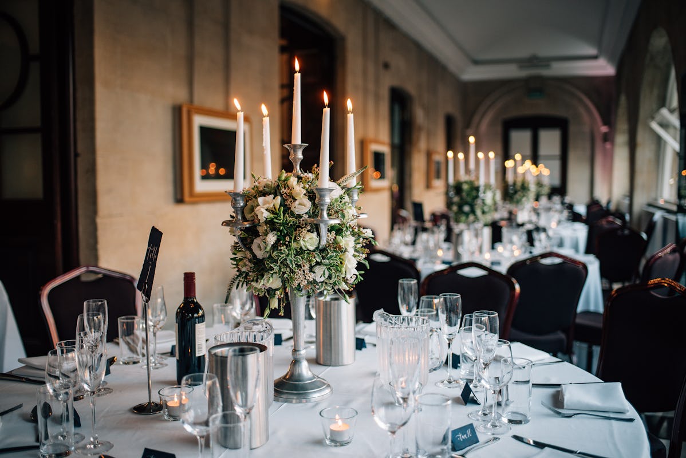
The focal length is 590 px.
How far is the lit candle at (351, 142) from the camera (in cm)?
187.5
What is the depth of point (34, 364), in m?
2.168
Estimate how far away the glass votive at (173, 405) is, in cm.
167.9
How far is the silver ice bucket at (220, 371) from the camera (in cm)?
147.9
